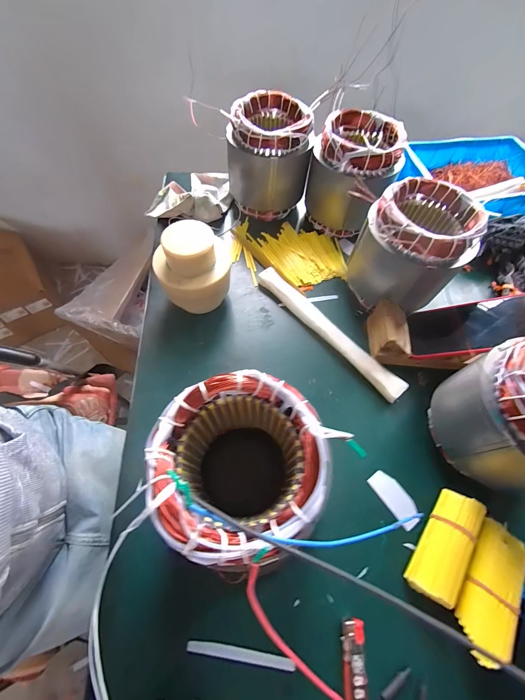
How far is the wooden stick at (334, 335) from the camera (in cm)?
47.0
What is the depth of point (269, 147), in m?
0.48
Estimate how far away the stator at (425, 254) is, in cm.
45.1
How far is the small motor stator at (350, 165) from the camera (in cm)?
53.8
